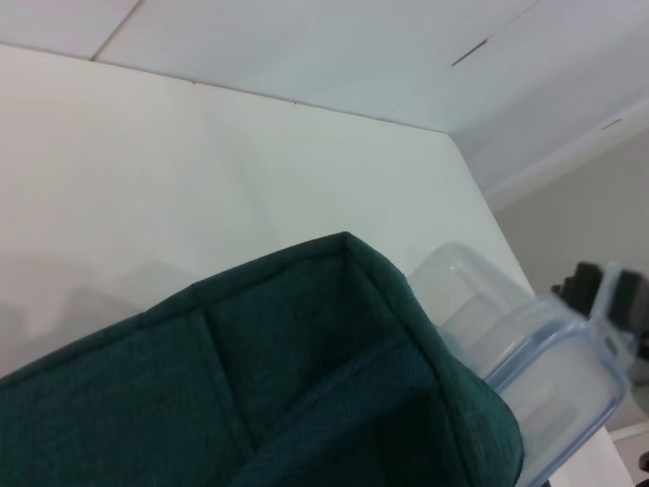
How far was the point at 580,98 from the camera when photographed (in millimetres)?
955

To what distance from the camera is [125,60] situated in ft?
1.40

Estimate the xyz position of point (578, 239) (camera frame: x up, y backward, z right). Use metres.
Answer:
(0.016, -1.502, 0.628)

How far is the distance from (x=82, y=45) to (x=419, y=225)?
1.319 feet

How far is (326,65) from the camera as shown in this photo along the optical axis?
1.785ft

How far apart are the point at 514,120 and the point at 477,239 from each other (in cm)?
24.8

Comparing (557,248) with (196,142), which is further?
(557,248)

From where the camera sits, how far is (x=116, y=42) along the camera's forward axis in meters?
0.40

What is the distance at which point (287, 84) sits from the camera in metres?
0.55

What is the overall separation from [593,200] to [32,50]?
4.487ft

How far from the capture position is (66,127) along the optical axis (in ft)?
1.23

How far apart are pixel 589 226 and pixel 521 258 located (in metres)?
0.18

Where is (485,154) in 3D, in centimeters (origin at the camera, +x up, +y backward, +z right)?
(15.6, -105.3, 28.4)

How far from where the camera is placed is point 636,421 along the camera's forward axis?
150.8 centimetres

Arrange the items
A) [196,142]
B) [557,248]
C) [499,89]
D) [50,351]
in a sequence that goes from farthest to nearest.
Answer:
[557,248], [499,89], [196,142], [50,351]

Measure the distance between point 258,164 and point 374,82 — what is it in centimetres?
18.3

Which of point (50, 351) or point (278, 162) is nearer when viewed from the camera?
point (50, 351)

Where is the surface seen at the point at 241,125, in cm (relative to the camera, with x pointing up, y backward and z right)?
(10.1, -51.3, -6.3)

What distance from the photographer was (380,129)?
713 mm

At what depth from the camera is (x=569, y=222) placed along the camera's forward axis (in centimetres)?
150.7

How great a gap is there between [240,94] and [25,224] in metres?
0.25

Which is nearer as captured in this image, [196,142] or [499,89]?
[196,142]

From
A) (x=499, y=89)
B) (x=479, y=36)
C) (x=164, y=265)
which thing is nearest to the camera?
(x=164, y=265)
